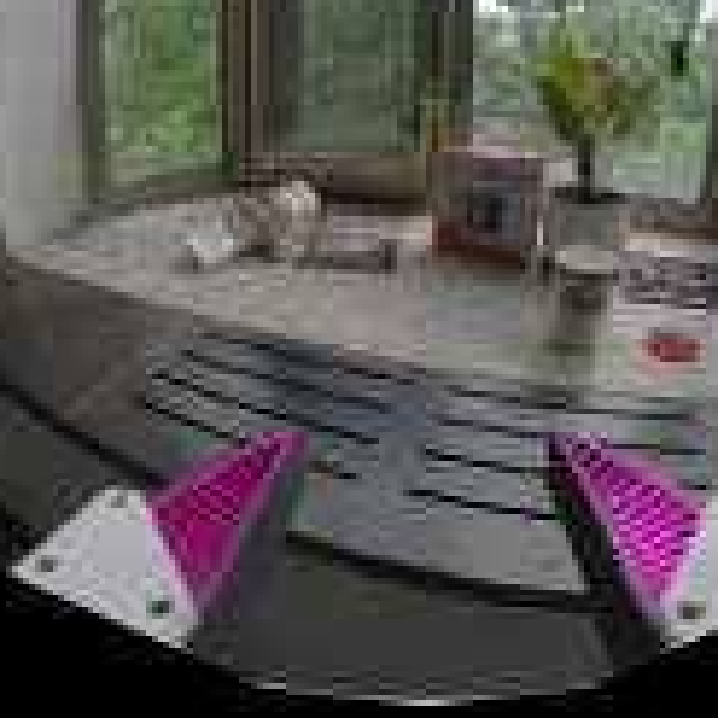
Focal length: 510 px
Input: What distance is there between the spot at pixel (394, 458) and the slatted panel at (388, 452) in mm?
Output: ~11 millimeters.
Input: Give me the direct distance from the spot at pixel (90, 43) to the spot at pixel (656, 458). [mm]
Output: ~1416 millimeters.
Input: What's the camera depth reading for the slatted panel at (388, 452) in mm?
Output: ~543 millimeters.
